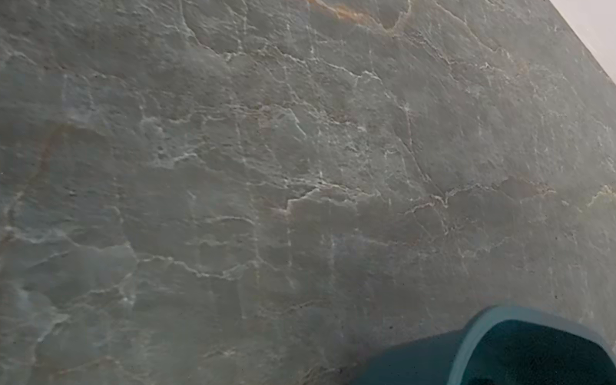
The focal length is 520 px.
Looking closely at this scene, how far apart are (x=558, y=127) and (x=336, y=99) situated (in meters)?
0.26

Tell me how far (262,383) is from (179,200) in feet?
0.21

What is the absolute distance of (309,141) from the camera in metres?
0.23

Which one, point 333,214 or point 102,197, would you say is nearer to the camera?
point 102,197

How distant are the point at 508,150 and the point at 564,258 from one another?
9.5 centimetres

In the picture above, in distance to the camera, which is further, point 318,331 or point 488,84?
point 488,84

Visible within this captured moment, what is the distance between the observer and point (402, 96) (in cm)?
28.0

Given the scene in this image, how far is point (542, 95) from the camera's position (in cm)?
39.9

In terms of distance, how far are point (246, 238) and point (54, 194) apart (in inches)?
2.35

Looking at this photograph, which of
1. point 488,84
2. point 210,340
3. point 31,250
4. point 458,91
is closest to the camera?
point 31,250

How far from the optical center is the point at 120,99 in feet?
0.62

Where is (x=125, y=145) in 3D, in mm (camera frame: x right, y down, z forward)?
(-54, -14, 186)

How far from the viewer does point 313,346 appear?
0.21 metres

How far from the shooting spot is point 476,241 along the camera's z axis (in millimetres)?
293

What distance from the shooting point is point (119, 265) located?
177 mm

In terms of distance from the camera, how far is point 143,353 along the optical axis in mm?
175

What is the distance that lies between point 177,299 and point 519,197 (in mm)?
243

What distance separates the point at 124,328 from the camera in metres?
0.17

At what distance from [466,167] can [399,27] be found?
87mm

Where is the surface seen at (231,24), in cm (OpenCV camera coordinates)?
(-2.7, -6.3, 22.1)

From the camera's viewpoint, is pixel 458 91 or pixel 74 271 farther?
pixel 458 91

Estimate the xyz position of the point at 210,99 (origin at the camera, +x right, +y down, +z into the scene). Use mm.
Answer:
(-33, -32, 208)

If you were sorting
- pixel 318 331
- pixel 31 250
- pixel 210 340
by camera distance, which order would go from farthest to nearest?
pixel 318 331
pixel 210 340
pixel 31 250
